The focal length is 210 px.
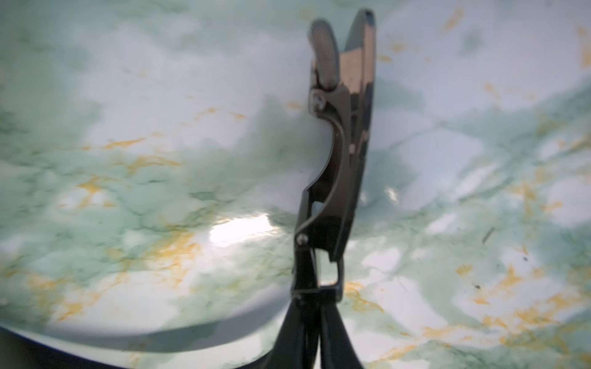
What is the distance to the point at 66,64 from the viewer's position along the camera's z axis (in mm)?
84

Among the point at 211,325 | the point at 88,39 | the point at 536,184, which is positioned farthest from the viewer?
the point at 211,325

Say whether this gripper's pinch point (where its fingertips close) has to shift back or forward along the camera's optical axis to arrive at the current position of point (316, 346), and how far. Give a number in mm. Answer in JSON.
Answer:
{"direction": "back", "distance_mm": 31}

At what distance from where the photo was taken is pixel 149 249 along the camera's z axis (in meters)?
0.113

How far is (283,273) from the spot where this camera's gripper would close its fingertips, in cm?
2.9

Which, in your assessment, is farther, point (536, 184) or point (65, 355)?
point (65, 355)

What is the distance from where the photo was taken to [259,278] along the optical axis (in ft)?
0.398

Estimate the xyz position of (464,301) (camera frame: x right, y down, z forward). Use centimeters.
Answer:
(10.1, 7.2, 13.2)

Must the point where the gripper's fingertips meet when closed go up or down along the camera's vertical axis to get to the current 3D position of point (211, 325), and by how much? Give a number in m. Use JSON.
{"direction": "down", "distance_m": 0.036}

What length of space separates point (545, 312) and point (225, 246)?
210mm

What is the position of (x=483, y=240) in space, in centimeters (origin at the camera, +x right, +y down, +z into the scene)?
(10.1, 3.2, 11.7)

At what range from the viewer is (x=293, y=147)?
97 millimetres

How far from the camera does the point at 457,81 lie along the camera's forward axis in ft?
0.294

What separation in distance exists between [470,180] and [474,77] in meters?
0.046

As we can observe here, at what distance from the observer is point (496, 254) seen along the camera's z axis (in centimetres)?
12.0

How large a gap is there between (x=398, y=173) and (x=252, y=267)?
0.092 metres

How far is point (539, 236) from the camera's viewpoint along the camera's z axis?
117 millimetres

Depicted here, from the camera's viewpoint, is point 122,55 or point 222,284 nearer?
point 122,55

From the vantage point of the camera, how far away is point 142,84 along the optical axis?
0.286 ft

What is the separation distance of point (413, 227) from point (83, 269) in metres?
0.185

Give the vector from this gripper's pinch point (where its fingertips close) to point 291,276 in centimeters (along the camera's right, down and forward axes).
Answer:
(-0.9, 0.2, 2.6)

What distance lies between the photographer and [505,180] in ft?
0.346

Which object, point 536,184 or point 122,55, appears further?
point 536,184

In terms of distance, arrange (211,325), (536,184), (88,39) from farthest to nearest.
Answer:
1. (211,325)
2. (536,184)
3. (88,39)

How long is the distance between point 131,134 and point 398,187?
12.9 cm

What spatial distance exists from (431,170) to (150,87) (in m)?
0.133

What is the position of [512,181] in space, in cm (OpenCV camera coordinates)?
(10.6, 0.1, 10.6)
